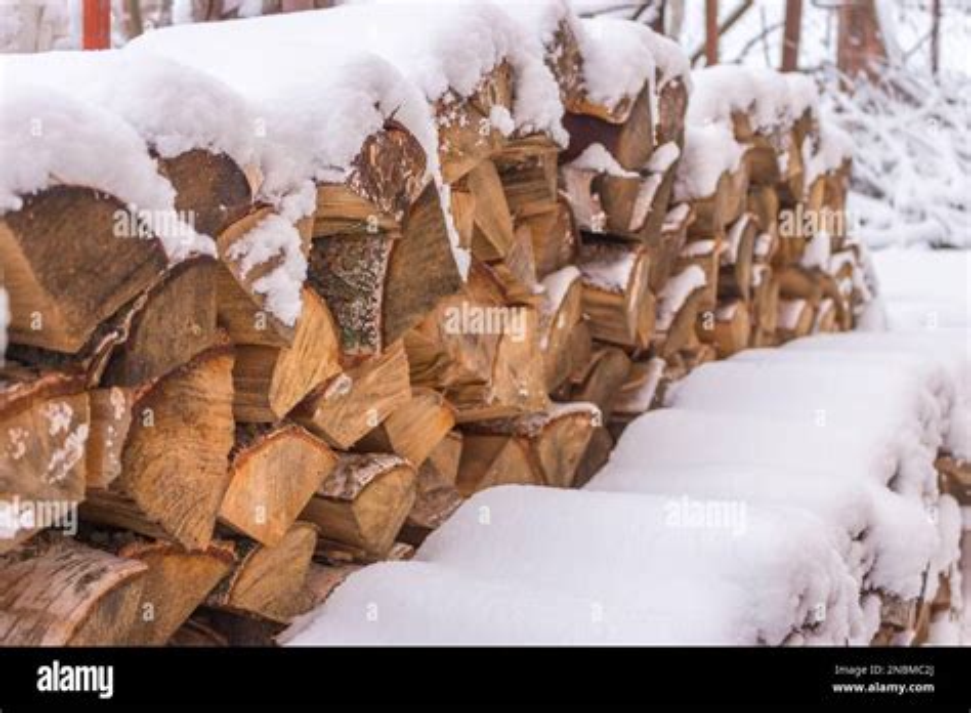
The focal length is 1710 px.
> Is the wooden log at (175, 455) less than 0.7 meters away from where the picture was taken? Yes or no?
no
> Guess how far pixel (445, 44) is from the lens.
1.87 meters
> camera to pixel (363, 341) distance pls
1.75 meters
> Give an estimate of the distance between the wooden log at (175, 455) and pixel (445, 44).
0.60 meters
